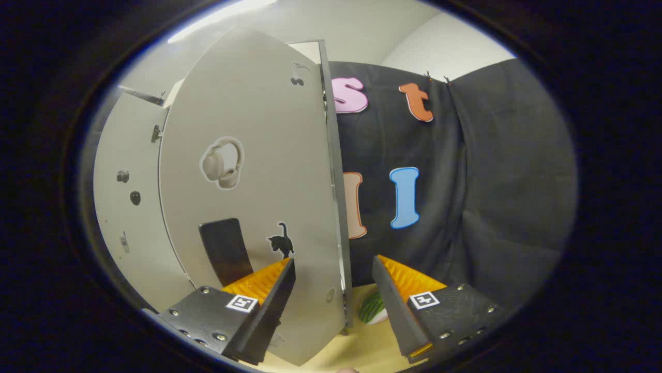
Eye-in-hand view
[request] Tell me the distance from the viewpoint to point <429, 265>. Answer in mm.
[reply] Approximately 755 mm.
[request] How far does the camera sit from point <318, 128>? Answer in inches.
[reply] Maybe 10.7 in.
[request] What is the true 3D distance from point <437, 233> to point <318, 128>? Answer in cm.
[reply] ~85.0 cm
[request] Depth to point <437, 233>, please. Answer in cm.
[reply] Looks like 74.2 cm.
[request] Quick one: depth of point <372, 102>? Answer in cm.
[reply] Close to 65.3 cm.
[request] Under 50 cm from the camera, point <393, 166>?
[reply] No
